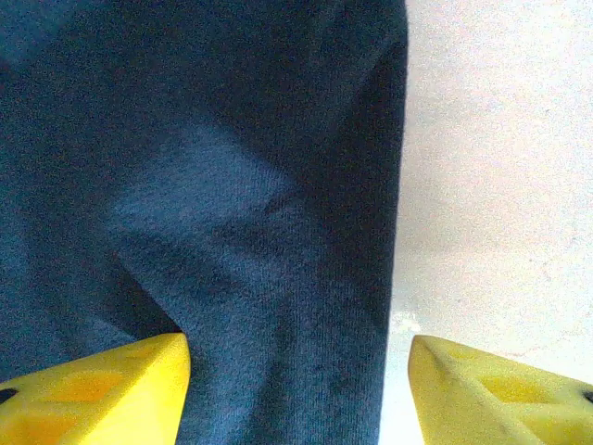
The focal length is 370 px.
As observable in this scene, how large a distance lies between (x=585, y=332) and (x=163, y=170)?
14.3 centimetres

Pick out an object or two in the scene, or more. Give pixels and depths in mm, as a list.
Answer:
- navy t-shirt [214, 205]: 102 mm

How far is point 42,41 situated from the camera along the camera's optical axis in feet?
0.332

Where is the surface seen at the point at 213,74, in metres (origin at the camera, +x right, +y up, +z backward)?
(-0.022, 0.040, -0.098)

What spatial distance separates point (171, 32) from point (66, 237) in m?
0.067

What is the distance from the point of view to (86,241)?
0.107 meters

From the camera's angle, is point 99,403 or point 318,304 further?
point 318,304

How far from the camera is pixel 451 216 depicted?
0.373ft

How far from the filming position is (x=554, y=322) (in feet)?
0.391

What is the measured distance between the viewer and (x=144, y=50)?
9.8 cm

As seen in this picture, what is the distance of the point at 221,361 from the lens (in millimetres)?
104

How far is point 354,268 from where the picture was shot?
0.106 metres

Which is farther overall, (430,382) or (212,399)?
(212,399)

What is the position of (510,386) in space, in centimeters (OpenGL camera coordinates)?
(4.3, -3.2, -7.1)

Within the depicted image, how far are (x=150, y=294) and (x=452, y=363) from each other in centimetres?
8.1

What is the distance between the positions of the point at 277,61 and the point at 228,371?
8.8cm

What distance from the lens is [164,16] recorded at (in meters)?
0.096
